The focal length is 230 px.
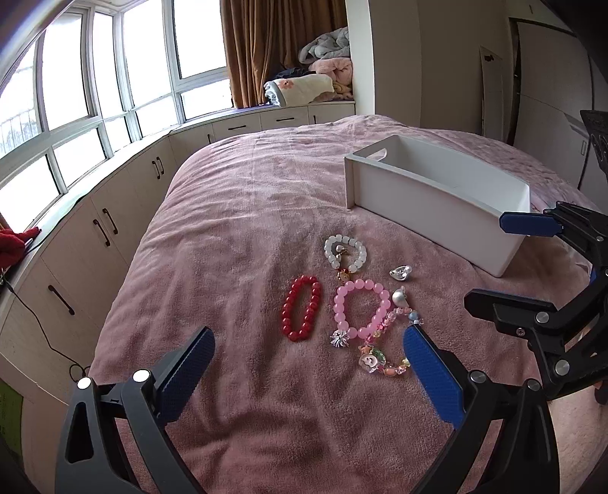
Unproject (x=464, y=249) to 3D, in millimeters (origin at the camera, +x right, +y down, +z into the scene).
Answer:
(224, -19, 276)

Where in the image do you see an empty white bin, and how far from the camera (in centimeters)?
(437,197), 26.4 centimeters

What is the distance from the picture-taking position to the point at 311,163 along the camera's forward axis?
1.697ft

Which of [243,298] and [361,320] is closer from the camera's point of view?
[361,320]

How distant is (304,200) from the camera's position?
40.9 centimetres

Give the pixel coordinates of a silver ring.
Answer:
(401, 272)

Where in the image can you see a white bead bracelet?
(344,252)

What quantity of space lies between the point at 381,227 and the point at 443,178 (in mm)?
194

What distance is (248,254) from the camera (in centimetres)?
31.8

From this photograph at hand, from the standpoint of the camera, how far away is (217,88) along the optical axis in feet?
5.39

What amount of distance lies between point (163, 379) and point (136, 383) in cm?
1.1

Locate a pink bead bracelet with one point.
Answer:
(361, 308)

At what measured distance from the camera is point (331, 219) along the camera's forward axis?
366 mm

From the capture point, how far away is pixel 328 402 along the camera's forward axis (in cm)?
17.8

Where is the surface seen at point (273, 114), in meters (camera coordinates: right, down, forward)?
(-0.240, -1.073, 1.435)

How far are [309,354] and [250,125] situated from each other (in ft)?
5.58

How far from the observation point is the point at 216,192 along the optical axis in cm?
45.4

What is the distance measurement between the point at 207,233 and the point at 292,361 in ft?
0.82

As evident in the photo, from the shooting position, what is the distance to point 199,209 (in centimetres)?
40.9

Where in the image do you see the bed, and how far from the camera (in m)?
(246,212), 0.393 m

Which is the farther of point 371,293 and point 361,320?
point 371,293

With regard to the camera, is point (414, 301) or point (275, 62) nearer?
point (414, 301)

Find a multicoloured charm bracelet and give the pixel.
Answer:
(385,351)
